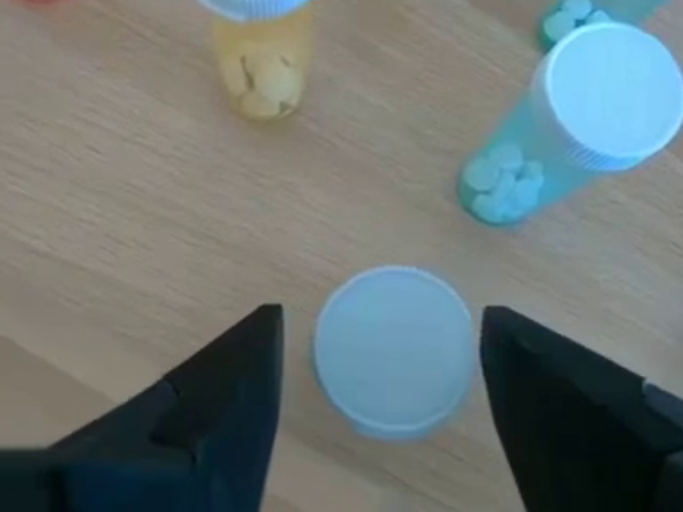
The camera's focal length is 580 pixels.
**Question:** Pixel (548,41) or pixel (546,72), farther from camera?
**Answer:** Pixel (548,41)

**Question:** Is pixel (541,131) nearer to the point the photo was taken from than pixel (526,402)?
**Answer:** No

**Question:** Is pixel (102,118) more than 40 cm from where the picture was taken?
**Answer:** No

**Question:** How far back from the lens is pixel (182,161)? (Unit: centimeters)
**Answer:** 15.5 cm

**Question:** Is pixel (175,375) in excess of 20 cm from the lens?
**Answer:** No

